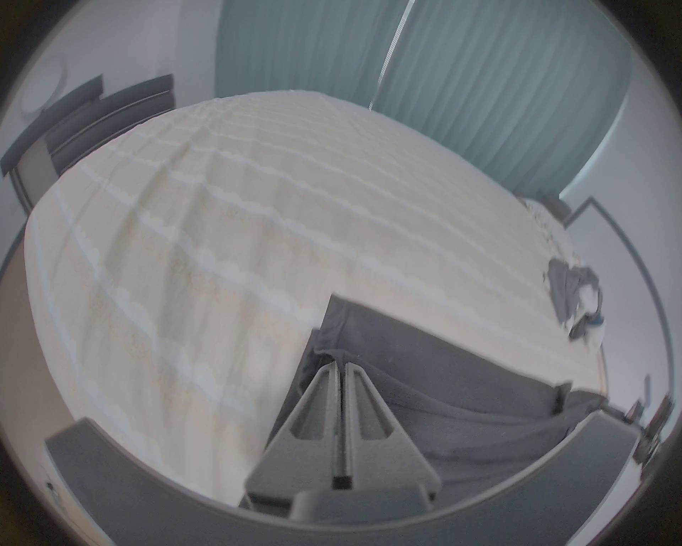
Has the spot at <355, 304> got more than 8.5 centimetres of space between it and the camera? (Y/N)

Y

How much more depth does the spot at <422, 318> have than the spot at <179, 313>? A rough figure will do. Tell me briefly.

Around 6 centimetres, I think.

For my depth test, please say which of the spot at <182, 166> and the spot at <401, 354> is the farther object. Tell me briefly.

The spot at <182, 166>, by depth.

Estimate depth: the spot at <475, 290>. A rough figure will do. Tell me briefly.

It's roughly 22 centimetres from the lens.

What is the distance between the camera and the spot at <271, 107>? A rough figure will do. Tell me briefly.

Estimated at 42 centimetres.

